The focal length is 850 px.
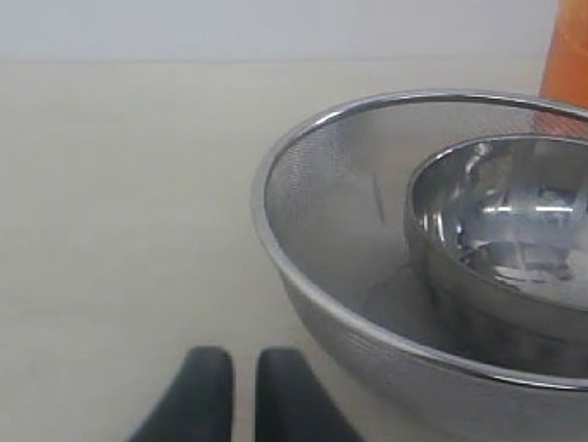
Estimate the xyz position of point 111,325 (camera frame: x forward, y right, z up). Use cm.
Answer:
(40.4, -8.8, -5.0)

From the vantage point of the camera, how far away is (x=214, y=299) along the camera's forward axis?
0.424 meters

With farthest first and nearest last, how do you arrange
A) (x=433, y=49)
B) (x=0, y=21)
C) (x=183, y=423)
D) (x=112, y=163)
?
1. (x=433, y=49)
2. (x=0, y=21)
3. (x=112, y=163)
4. (x=183, y=423)

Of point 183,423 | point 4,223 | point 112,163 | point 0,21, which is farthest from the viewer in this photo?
point 0,21

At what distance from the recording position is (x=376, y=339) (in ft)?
0.950

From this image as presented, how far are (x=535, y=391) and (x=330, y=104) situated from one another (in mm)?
362

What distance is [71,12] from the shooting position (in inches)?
24.43

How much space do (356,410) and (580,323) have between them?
101 mm

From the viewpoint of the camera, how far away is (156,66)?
65.2cm

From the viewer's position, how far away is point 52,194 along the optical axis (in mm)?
494

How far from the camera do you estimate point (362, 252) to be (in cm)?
44.3

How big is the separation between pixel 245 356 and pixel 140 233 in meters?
0.112

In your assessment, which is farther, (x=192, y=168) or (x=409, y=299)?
(x=192, y=168)

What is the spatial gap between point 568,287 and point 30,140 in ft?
1.119

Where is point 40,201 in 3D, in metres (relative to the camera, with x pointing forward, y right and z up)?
(0.488, -0.147, 0.012)

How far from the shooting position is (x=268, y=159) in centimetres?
39.0

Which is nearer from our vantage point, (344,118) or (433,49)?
(344,118)

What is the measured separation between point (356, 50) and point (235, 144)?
0.178 m

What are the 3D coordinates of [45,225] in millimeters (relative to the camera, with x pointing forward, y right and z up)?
(469, -139, -2)

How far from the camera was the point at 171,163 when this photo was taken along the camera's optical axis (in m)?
0.530

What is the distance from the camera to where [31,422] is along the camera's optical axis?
1.158 ft

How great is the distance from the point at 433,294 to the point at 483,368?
0.092 meters

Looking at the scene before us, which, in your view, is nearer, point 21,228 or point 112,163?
point 21,228
